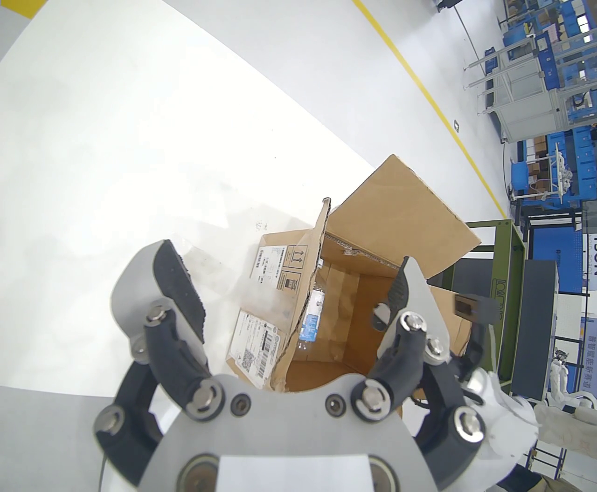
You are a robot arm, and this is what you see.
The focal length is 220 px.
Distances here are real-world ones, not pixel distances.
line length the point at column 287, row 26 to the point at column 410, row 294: 166.8cm
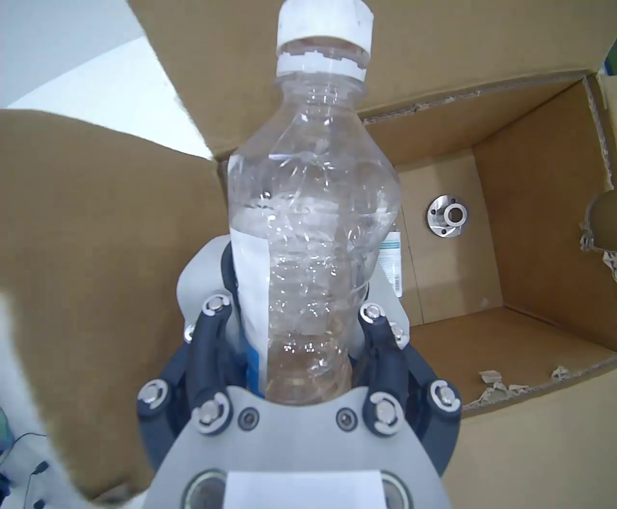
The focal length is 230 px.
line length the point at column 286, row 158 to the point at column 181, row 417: 8.5cm
